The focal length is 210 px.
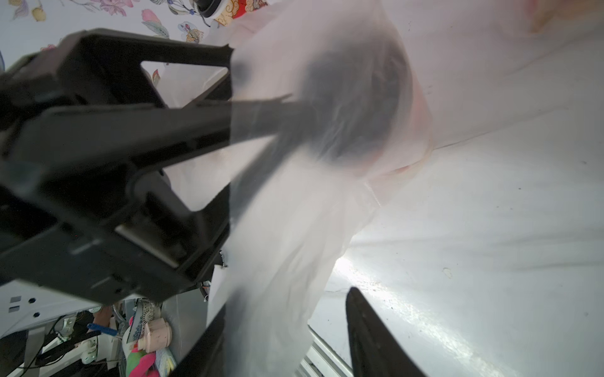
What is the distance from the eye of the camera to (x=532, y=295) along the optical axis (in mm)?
193

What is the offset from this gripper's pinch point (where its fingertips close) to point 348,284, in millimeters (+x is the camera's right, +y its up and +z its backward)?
(78, -91, -214)

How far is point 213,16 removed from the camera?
1.111 ft

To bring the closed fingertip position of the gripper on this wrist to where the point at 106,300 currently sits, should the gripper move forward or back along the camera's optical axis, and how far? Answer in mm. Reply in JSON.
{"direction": "back", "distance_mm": 21}

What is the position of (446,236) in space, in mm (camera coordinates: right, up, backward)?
(172, -59, -239)

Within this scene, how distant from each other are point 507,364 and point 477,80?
268mm

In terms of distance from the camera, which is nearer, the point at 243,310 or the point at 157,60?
the point at 243,310

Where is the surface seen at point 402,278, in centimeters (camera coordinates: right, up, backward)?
(13.5, -11.4, -26.3)

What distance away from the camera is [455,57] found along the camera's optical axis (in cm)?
24.7

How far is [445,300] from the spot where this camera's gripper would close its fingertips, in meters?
0.229

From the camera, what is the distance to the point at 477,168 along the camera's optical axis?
0.741 feet

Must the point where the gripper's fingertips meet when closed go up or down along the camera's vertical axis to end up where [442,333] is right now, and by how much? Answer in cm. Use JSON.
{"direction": "down", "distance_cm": 10.7}

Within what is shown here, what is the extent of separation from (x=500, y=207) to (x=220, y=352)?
27.4 centimetres

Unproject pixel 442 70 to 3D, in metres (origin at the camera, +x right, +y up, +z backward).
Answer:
(0.179, 0.125, -0.254)

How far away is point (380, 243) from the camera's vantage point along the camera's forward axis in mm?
285

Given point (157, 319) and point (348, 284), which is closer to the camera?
point (348, 284)

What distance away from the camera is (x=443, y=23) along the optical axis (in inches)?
10.18

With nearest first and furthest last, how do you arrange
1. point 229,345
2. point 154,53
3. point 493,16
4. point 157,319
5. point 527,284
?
point 229,345
point 154,53
point 527,284
point 493,16
point 157,319

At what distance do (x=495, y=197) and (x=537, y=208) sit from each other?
3.0 centimetres

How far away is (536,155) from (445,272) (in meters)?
0.137

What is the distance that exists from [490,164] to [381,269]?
166mm

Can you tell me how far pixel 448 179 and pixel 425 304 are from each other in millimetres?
138

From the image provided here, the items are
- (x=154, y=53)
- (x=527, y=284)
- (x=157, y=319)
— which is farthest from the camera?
(x=157, y=319)

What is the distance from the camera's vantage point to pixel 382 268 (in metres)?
0.280

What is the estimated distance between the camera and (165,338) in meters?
0.653

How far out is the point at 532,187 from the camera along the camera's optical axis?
0.654 feet

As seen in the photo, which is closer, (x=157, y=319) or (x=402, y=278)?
(x=402, y=278)
